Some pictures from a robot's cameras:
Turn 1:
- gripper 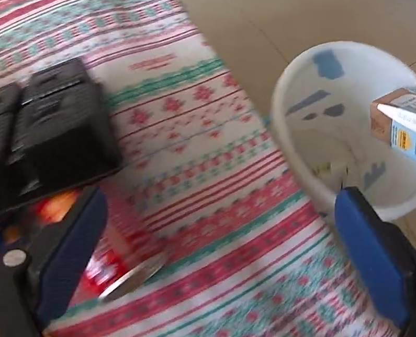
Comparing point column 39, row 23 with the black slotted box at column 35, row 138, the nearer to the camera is the black slotted box at column 35, row 138.
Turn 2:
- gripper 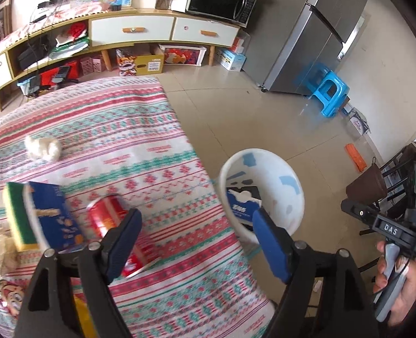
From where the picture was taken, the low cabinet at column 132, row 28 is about 60.7 cm away.
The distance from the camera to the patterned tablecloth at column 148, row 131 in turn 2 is 26.8 cm.
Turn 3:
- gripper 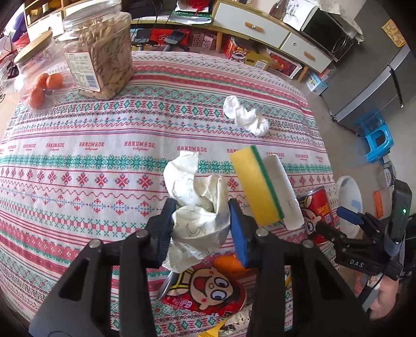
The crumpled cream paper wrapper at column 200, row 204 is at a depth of 10.3 cm.
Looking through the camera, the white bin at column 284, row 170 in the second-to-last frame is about 34.0 cm away.
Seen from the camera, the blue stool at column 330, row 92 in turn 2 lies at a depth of 151.2 cm.
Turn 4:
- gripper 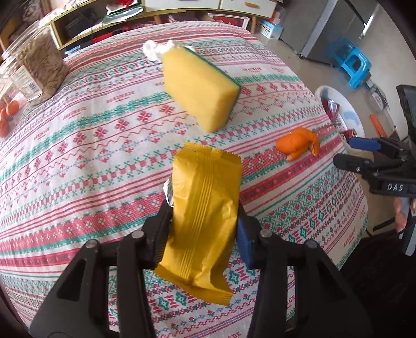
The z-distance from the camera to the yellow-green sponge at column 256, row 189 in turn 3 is 15.0 cm.
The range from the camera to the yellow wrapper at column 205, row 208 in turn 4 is 9.2 cm.
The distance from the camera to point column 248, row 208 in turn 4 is 14.3 cm.
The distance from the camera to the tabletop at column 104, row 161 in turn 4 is 14.3 cm.
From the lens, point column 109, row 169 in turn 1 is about 16.4 cm away.
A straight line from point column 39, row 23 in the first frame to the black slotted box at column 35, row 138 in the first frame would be 19.3 cm long.
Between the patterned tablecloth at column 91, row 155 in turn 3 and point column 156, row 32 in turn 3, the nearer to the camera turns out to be the patterned tablecloth at column 91, row 155 in turn 3.
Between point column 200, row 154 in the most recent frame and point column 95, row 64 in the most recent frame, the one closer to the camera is point column 200, row 154 in the most recent frame.
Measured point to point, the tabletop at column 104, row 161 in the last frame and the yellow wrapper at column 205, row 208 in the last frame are 11.8 cm apart.
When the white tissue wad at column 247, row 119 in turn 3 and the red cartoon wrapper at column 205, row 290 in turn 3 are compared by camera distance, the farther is the white tissue wad.
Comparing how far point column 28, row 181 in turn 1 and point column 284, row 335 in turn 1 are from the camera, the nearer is point column 28, row 181 in turn 1.
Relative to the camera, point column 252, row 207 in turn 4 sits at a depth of 14.3 cm.
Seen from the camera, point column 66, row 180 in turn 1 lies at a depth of 15.6 cm.
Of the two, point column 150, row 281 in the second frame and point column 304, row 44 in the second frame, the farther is point column 304, row 44 in the second frame.
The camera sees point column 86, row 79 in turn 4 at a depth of 17.8 cm.
